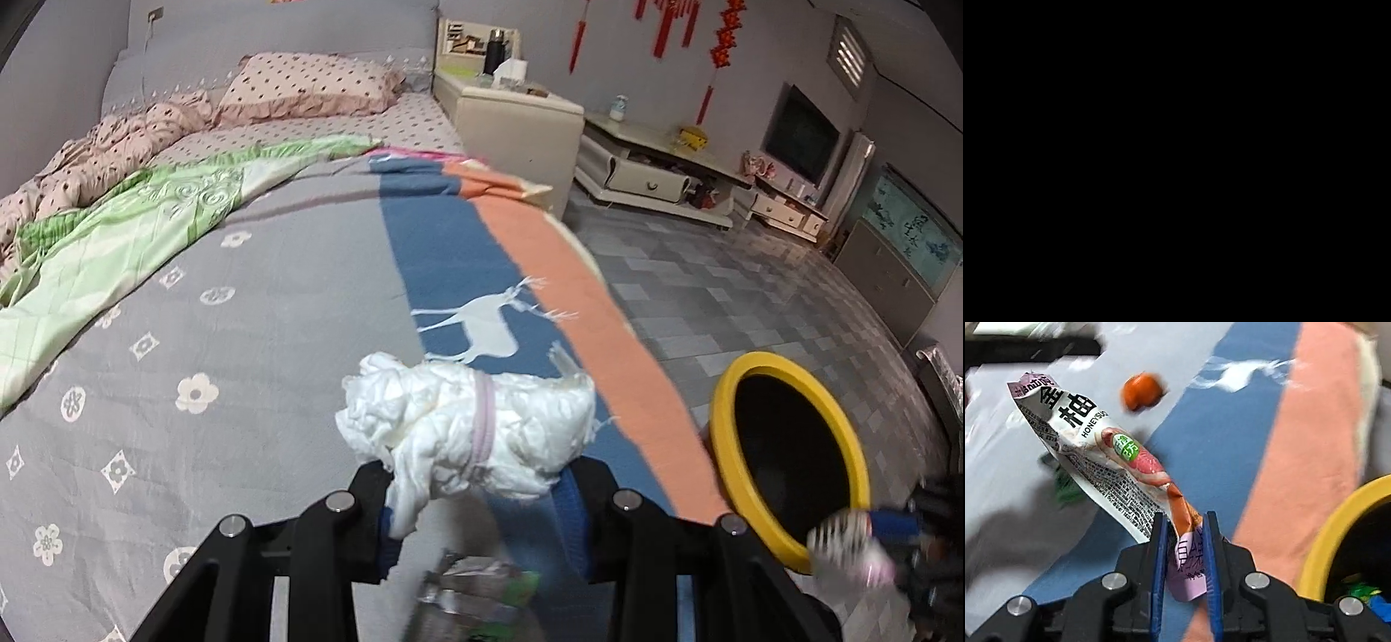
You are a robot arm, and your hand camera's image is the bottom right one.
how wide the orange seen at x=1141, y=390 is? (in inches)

2.2

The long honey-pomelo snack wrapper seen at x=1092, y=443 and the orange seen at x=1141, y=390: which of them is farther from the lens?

orange

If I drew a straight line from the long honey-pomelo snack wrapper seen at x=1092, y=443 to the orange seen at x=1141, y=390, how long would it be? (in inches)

10.8

